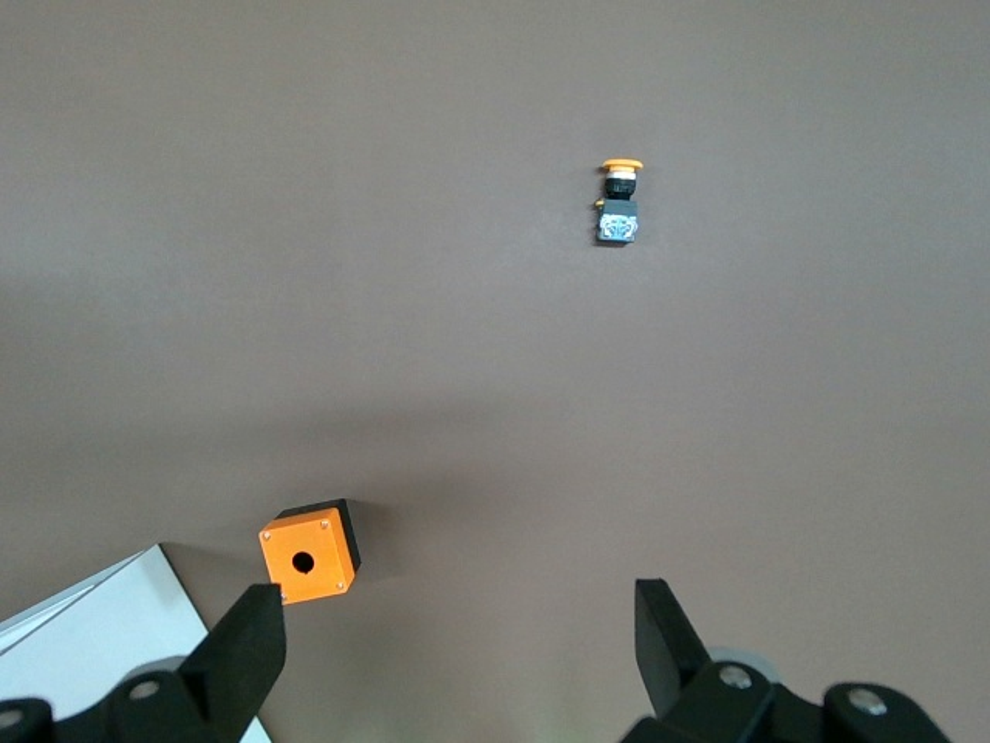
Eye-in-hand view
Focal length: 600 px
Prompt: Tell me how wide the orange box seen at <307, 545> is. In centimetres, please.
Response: 8.7 cm

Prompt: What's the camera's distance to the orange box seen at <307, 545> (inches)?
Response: 22.8 in

